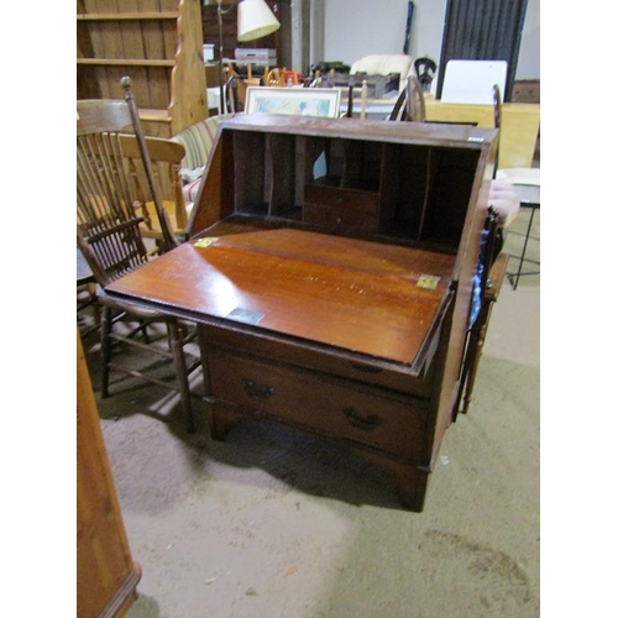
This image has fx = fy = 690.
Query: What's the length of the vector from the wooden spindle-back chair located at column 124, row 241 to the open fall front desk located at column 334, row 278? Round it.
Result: 0.8 m.
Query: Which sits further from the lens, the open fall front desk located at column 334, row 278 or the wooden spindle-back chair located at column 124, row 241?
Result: The wooden spindle-back chair.
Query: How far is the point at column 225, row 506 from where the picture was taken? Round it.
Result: 1.9 m.
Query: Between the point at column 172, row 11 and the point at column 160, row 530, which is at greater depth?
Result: The point at column 172, row 11.
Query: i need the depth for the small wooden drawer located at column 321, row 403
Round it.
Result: 1.8 m.
